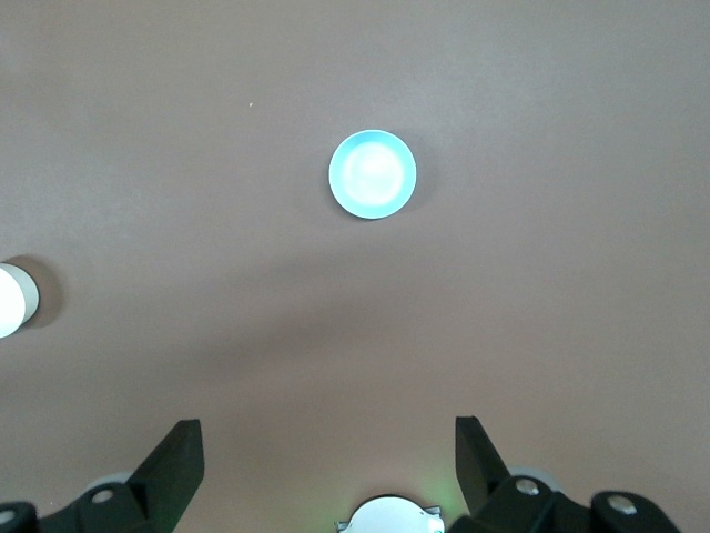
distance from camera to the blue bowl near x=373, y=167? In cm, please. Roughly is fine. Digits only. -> 62
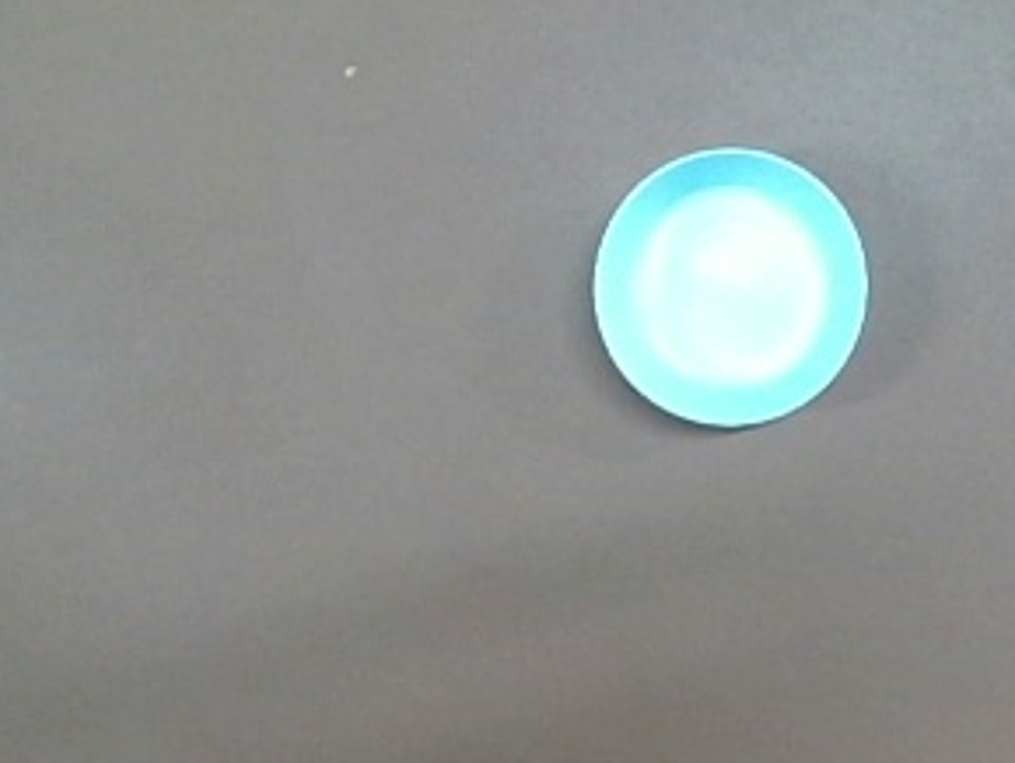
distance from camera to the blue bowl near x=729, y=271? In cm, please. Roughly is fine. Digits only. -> 63
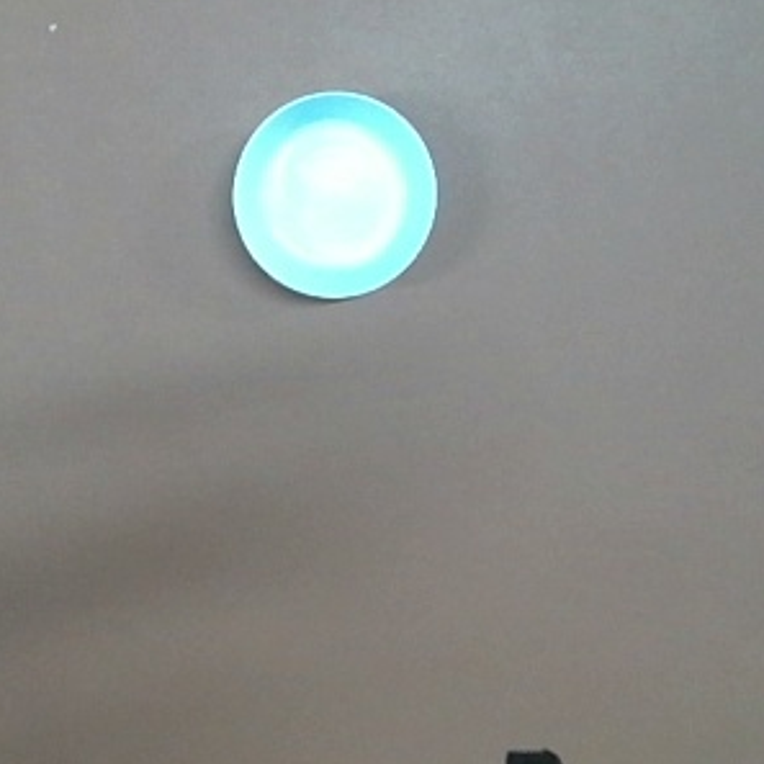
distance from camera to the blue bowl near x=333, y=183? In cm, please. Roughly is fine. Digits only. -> 62
